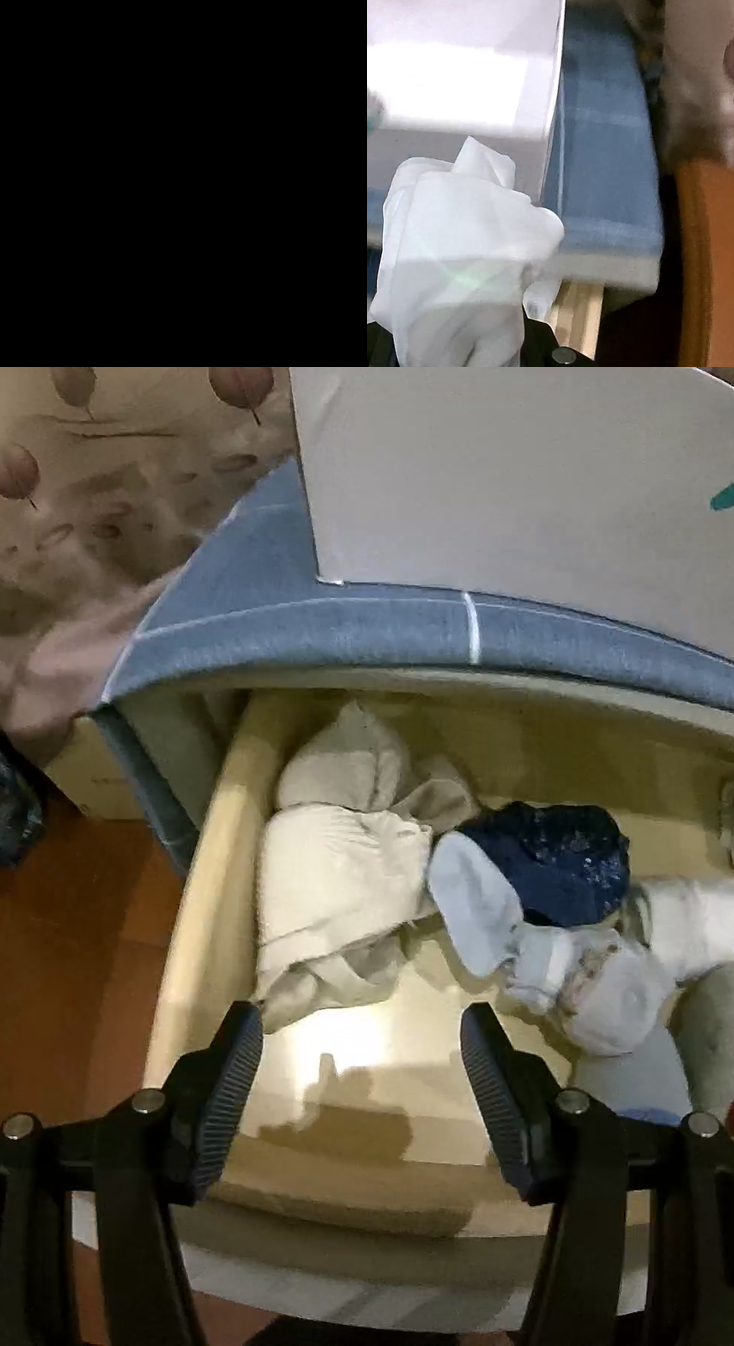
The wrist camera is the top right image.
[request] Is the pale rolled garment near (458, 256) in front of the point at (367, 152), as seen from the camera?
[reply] yes
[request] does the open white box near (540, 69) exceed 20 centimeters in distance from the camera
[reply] yes
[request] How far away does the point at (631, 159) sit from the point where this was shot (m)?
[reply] approx. 0.304 meters
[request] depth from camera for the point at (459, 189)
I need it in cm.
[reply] approx. 8.6 centimeters
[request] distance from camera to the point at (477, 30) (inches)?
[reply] approx. 13.7 inches
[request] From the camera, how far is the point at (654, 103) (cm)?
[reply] approx. 39.3 centimeters
